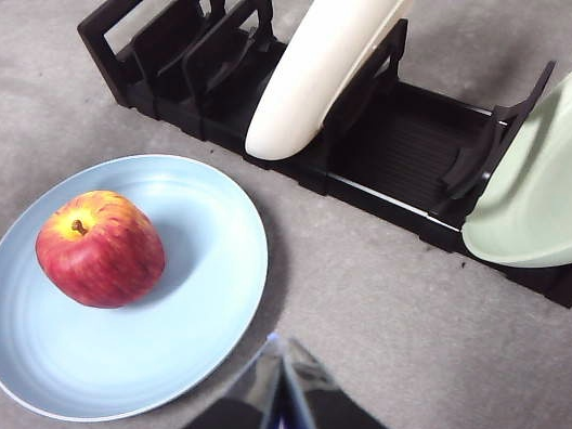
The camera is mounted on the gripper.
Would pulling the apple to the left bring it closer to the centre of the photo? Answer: No
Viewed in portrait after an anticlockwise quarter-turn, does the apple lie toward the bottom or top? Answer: Bottom
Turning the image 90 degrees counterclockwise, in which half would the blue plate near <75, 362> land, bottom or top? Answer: Bottom
